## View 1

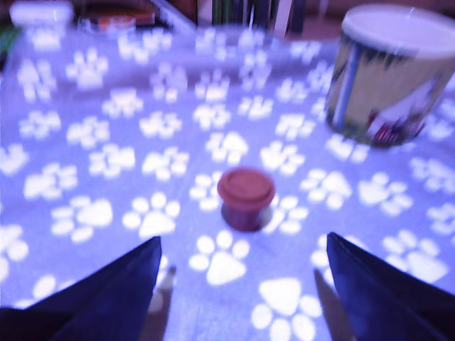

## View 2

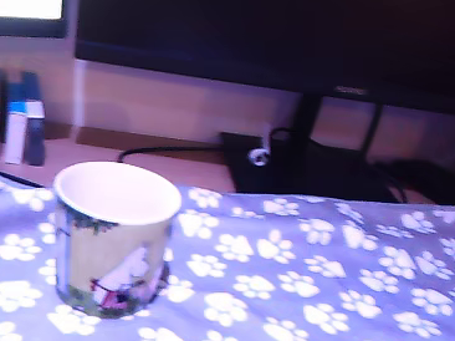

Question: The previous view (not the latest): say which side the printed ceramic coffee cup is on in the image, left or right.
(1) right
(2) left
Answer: (1) right

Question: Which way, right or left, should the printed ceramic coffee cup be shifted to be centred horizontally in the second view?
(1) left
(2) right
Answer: (2) right

